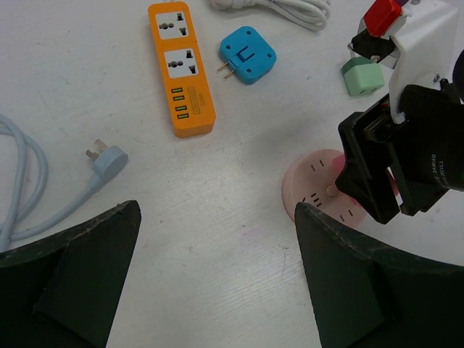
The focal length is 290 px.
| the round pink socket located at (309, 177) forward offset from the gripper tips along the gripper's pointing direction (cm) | 12.6 |
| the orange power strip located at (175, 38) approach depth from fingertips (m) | 0.252 |
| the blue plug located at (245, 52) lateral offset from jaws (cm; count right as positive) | 2.7 |
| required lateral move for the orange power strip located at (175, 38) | left |
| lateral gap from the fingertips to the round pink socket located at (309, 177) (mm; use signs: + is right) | 101 |
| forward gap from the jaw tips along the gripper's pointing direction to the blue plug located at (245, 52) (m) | 0.267 |
